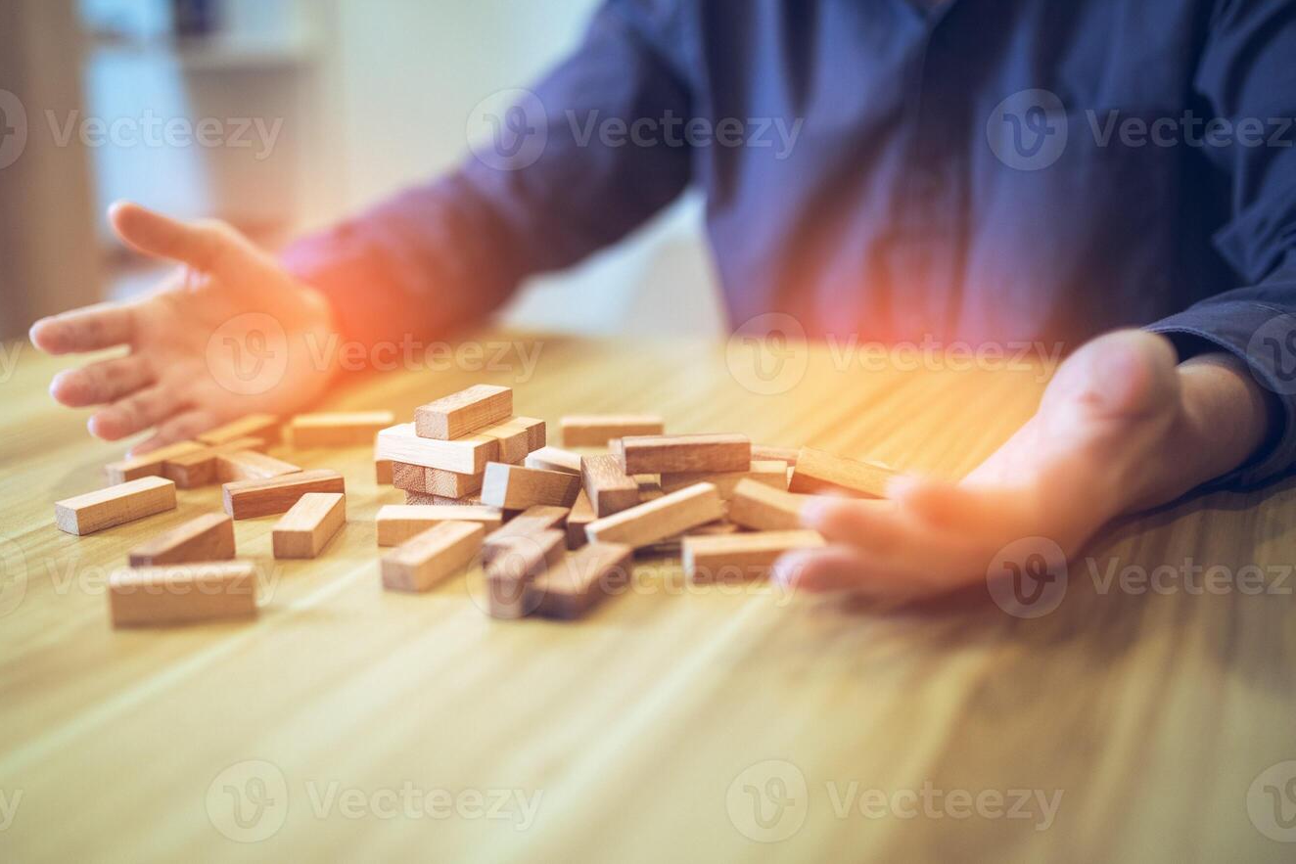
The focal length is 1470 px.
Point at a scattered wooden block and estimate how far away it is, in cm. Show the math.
Location: (181, 594)
Endpoints: (111, 598), (254, 588)
Size in pixels = √((254 − 111)² + (598 − 588)²) = 143 px
True size ≈ 6.2 cm
Depth = focal length × true size ÷ size in pixels = 1470 × 6.2 ÷ 143 = 63.7 cm
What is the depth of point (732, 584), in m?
0.659
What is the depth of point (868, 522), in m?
0.603
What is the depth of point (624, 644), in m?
0.607
